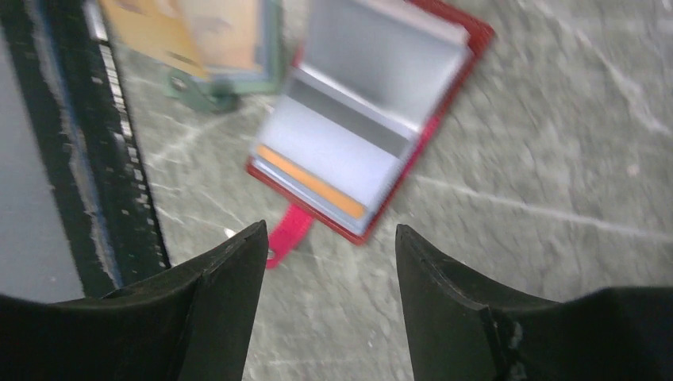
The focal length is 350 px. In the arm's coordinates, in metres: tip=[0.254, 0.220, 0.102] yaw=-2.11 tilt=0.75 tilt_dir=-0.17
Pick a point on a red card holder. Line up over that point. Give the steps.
Red card holder: pixel (290, 230)
Where the gripper would land: (371, 199)
Gap right in the picture ≈ -0.063 m
Gap up in the picture ≈ -0.031 m
Picture right, in the arm's axes = (cos(yaw), sin(yaw)) = (cos(-2.11), sin(-2.11)) = (-0.513, -0.858)
Picture up, in the arm's axes = (-sin(yaw), cos(yaw)) = (0.858, -0.513)
Move = gap right × picture right + gap up × picture up = -0.063 × (-0.513, -0.858) + (-0.031) × (0.858, -0.513) = (0.006, 0.070) m
New position = tip + move = (0.254, 0.220) + (0.006, 0.070) = (0.260, 0.290) m
Distance to move = √(0.006² + 0.070²) = 0.070 m
Lined up already (within 0.02 m)? 0.070 ≥ 0.02, so no
